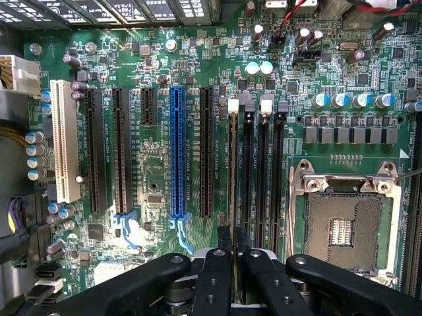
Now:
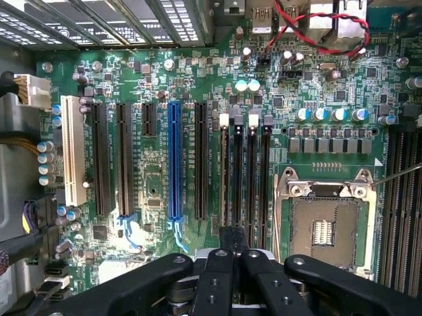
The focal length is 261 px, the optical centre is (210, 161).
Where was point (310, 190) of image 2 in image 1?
[327, 185]
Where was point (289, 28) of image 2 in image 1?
[307, 1]
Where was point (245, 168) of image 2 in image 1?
[256, 161]
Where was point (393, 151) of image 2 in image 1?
[421, 142]
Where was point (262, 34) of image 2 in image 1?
[276, 9]
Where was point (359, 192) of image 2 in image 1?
[382, 187]
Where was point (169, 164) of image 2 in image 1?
[172, 157]
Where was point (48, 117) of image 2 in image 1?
[37, 105]
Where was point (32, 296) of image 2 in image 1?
[22, 301]
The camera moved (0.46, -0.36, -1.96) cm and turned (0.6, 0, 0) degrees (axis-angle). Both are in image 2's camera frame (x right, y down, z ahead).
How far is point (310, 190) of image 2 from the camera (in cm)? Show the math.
Same point in image 1: (327, 185)
Lens distortion: small
Without the rotation = (327, 185) rotated by (-0.6, 0, 0) degrees = (327, 188)
Shift in x = 327 − 310 = 17 px
Pixels from centre = 327 − 210 = 117 px
Depth = (focal length × move right − pixels from centre × move ahead) / shift = (261 × 0.46 − 117 × (-1.96)) / 17 = (120.06 − (-229.32)) / 17 = 349.38 / 17 = 20.6 cm
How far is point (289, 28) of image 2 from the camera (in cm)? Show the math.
Same point in image 1: (307, 1)
Lens distortion: small
Without the rotation = (307, 1) rotated by (-0.6, 0, 0) degrees = (306, 5)
Shift in y = 5 − 28 = -23 px
Pixels from centre = 5 − 161 = -156 px
Depth = (focal length × move down − pixels from centre × move ahead) / shift = (261 × (-0.36) − (-156) × (-1.96)) / (-23) = (-93.96 − 305.76) / (-23) = -399.72 / (-23) = 17.4 cm
